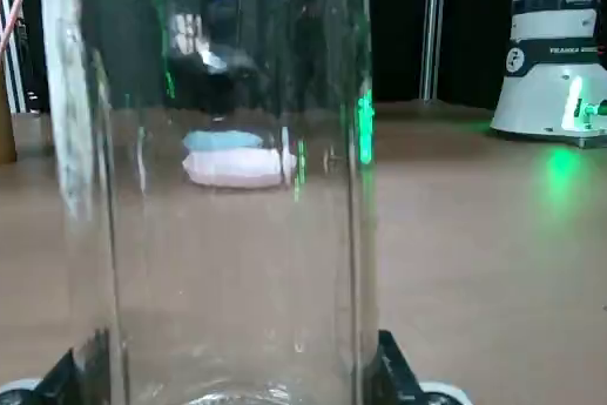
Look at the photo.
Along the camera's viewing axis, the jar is 9 cm out.
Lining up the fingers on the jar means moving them 0 cm to the left and 9 cm up.
